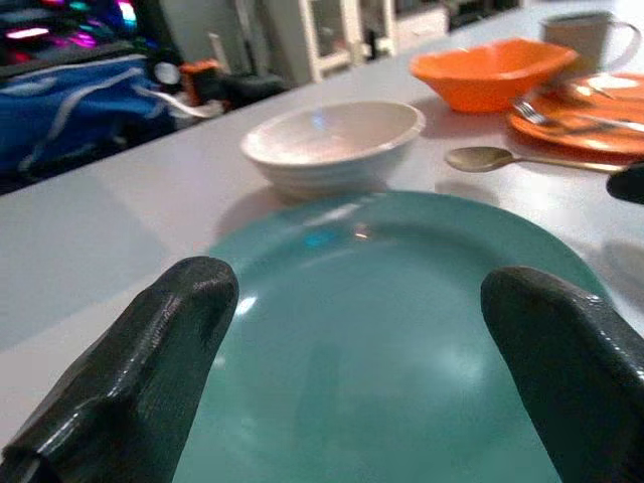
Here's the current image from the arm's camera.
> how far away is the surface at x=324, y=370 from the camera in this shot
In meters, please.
0.205 m
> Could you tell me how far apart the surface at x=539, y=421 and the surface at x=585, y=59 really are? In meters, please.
0.542 m
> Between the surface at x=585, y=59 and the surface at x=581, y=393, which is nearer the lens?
The surface at x=581, y=393
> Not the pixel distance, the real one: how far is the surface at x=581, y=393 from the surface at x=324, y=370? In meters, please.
0.149 m
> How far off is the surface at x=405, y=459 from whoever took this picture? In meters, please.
0.157 m
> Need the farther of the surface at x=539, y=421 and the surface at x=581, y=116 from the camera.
The surface at x=581, y=116
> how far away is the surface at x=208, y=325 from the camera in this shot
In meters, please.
0.085 m
